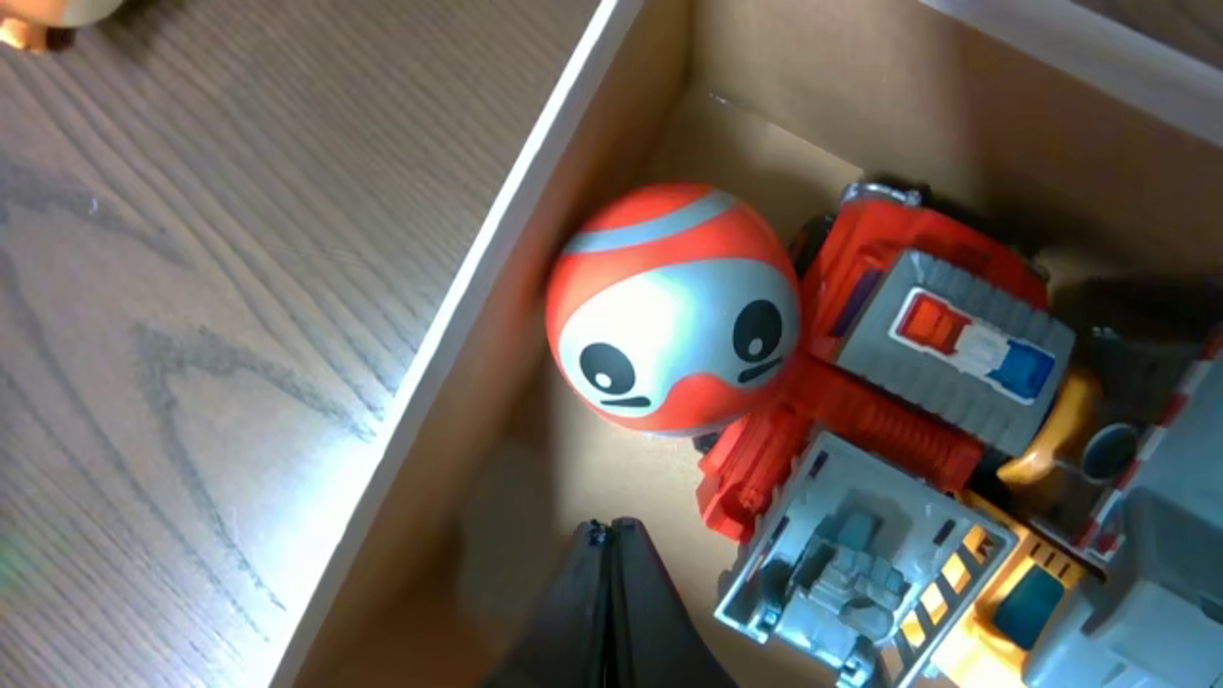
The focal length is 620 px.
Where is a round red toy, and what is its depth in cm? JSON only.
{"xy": [673, 287], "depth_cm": 11.5}
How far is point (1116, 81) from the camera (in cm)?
9.3
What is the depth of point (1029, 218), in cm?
14.9
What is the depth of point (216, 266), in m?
0.213
